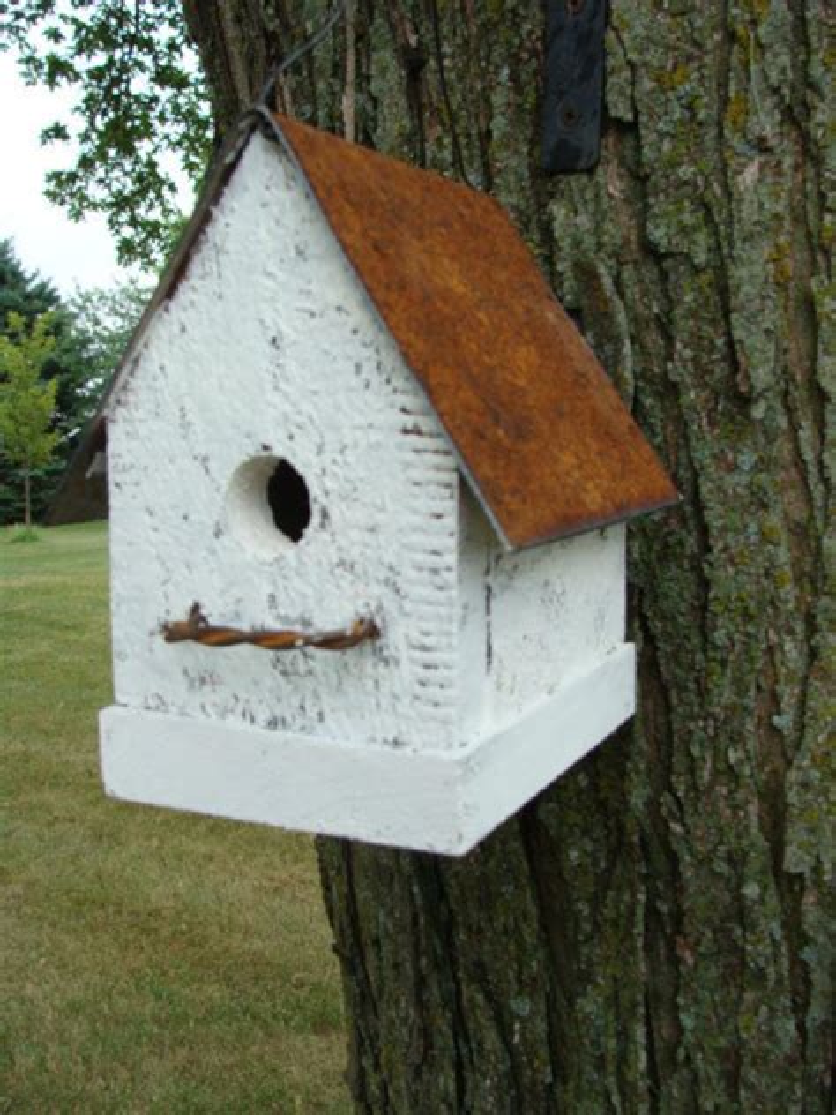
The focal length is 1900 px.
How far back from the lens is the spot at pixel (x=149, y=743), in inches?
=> It's roughly 29.4 inches from the lens.
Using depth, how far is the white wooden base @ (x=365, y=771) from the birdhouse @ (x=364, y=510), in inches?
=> They're about 3.8 inches apart.
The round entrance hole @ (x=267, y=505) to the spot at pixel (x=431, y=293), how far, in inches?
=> Just about 4.3 inches.
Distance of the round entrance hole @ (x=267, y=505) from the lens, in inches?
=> Looks like 29.4 inches.
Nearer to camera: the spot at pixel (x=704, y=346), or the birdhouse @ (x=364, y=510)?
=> The birdhouse @ (x=364, y=510) is in front.
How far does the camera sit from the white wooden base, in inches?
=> Estimated at 27.3 inches.
